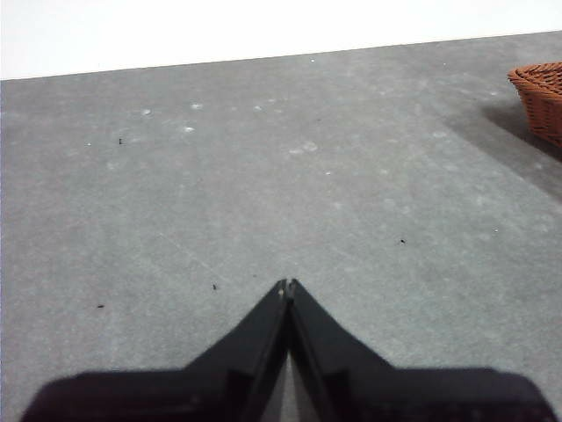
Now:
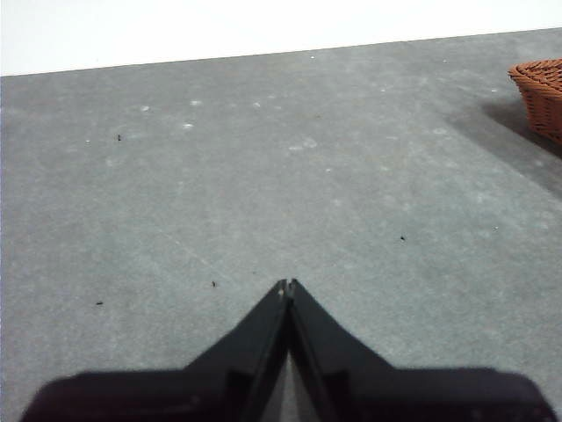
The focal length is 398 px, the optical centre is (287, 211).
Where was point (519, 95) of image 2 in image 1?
[518, 98]
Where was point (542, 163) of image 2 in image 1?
[541, 166]
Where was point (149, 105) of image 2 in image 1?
[150, 108]
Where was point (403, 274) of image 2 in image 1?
[403, 277]
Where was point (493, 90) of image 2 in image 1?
[493, 94]
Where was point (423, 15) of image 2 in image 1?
[423, 19]
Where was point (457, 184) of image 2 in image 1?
[456, 187]
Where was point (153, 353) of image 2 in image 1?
[153, 356]
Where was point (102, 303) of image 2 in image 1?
[103, 306]
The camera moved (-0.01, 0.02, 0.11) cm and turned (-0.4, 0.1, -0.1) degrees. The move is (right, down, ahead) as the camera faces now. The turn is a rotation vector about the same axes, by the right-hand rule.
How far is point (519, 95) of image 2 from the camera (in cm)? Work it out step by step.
Same point in image 1: (518, 98)
Lens distortion: small
With the camera's turn undone = (518, 98) rotated by (0.4, -0.1, 0.1) degrees = (518, 96)
Disparity in x = 518 - 519 = -1 px, too small to triangulate
Estimated depth: about 55.0 cm
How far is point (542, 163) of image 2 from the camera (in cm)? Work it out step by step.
Same point in image 1: (541, 166)
Lens distortion: small
With the camera's turn undone = (541, 166) rotated by (0.4, -0.1, 0.1) degrees = (540, 164)
Disparity in x = 540 - 542 = -2 px, too small to triangulate
Estimated depth: about 40.0 cm
